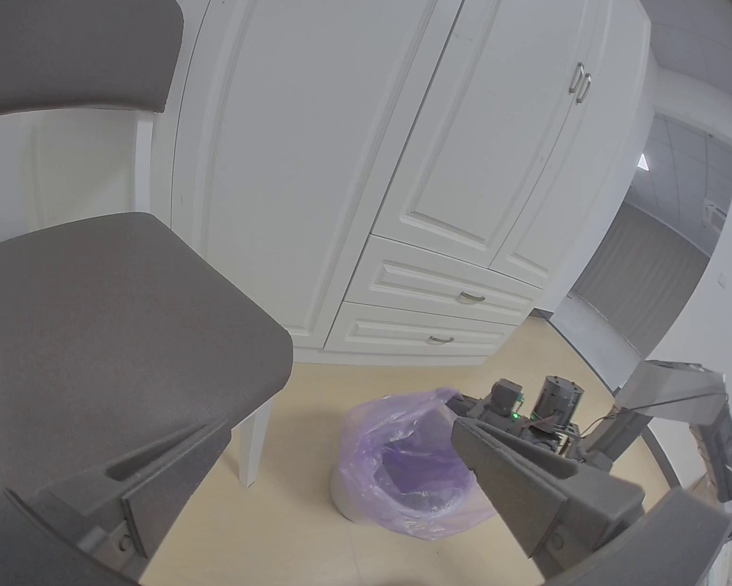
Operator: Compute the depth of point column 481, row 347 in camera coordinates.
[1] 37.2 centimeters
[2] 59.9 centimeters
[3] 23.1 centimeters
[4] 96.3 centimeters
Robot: [4] 96.3 centimeters
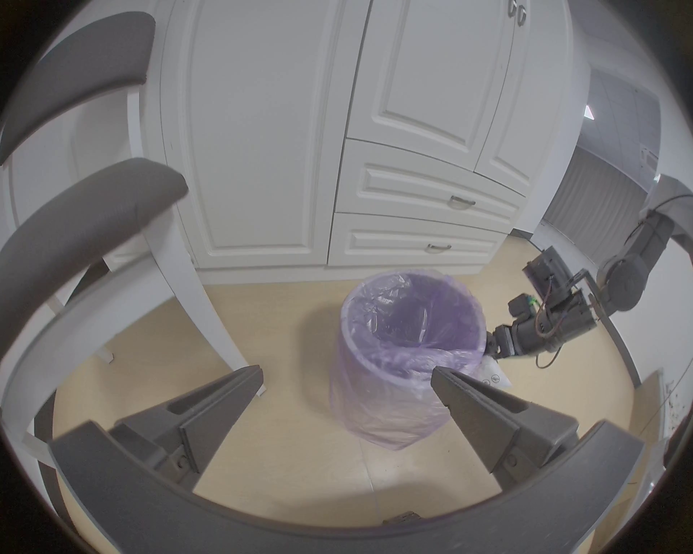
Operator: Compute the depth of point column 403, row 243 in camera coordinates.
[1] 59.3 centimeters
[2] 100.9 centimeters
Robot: [1] 59.3 centimeters
